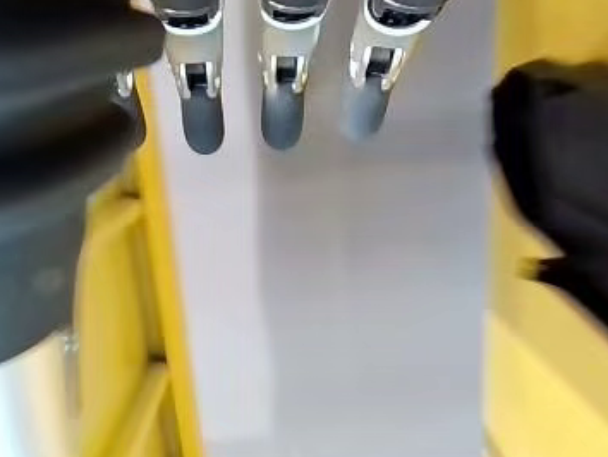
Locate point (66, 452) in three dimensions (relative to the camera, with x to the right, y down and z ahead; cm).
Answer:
(-5.2, 4.9, 11.6)

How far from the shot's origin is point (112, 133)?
8.4cm

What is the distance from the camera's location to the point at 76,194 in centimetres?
8.0

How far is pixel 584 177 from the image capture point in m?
0.299

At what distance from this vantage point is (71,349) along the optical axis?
0.340 ft

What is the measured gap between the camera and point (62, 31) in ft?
0.207

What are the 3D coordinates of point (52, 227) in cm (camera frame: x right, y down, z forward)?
(-3.8, 0.0, 8.0)

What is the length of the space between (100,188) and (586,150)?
262mm

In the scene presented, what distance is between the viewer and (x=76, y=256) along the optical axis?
0.302 ft

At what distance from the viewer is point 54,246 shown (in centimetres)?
8.3

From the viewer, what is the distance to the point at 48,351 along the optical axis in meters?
0.097

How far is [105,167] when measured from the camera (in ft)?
0.275

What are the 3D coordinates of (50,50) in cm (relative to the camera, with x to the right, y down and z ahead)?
(-3.0, -2.1, 6.2)
